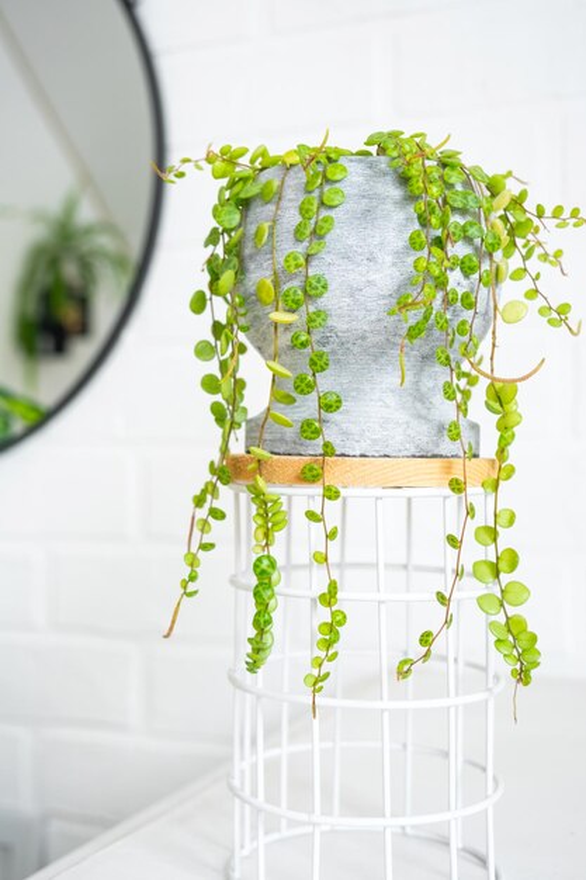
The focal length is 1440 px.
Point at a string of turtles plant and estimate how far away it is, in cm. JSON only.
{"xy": [433, 304], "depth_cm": 58.7}
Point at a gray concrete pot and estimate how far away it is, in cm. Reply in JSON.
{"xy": [356, 322], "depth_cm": 58.5}
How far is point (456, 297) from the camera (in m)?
0.584
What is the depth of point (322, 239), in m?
0.578
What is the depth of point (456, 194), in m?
0.576
